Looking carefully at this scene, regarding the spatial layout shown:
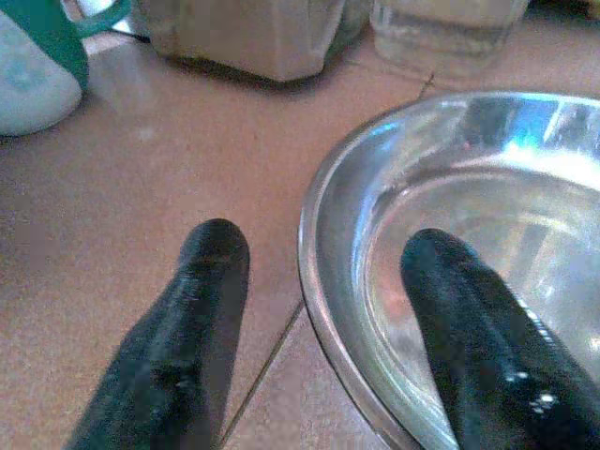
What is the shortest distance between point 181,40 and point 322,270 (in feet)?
0.52

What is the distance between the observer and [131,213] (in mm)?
167

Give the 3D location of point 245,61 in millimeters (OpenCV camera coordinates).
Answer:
(-30, -84, 192)

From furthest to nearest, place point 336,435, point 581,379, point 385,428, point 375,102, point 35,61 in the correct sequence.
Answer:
point 375,102, point 35,61, point 336,435, point 385,428, point 581,379

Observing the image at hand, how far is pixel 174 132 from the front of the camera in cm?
19.7

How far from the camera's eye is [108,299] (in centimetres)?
14.2

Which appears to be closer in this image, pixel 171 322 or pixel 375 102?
pixel 171 322

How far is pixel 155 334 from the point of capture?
0.06m

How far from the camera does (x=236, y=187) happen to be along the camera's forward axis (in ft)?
0.57

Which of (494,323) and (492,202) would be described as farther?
(492,202)

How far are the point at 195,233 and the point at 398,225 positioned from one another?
9.4cm

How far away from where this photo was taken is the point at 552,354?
0.196 feet

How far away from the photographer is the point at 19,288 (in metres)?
0.15

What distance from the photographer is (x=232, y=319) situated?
0.08 meters

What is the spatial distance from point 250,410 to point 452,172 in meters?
0.13

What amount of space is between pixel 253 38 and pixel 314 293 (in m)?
0.14

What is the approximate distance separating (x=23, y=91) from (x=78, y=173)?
0.04 meters

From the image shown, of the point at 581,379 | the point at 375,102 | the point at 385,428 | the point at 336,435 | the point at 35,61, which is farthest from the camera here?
the point at 375,102

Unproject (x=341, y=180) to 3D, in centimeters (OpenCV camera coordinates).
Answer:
(1.4, -1.7, 14.1)

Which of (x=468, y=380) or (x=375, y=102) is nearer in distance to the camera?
(x=468, y=380)

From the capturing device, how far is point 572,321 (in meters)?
0.13

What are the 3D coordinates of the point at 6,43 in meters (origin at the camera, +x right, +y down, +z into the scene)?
(-0.117, -0.072, 0.148)

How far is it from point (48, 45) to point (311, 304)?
0.528 feet
